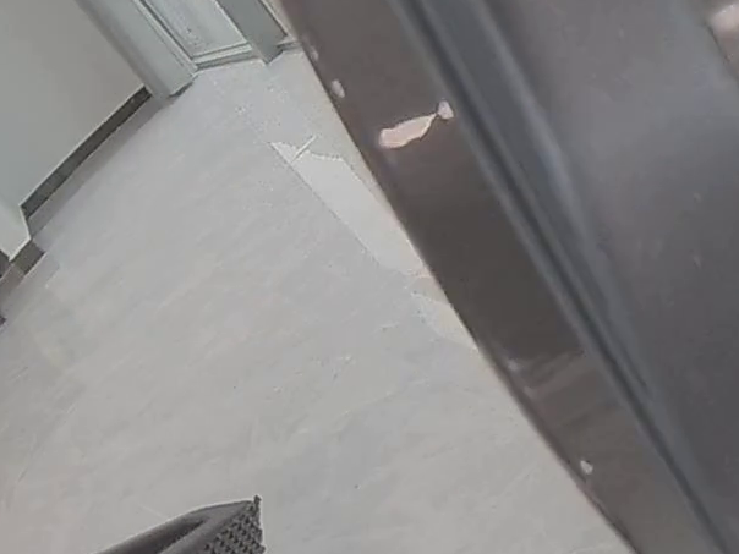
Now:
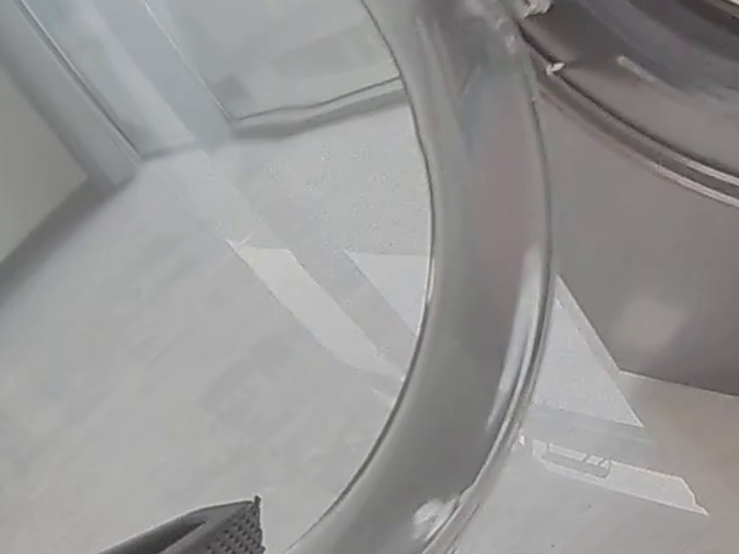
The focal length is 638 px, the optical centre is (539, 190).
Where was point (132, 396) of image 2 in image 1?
[204, 285]
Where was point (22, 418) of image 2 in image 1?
[92, 308]
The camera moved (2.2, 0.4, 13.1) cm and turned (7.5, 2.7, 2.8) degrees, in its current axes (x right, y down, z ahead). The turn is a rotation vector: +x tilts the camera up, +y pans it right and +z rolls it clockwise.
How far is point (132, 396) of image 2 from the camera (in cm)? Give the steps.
Match in image 1: (204, 285)
Lens distortion: too large to triangulate
Depth by eye ≈ 112.0 cm
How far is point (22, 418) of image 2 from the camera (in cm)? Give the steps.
Match in image 1: (92, 308)
Lens distortion: too large to triangulate
Depth by eye ≈ 131.5 cm
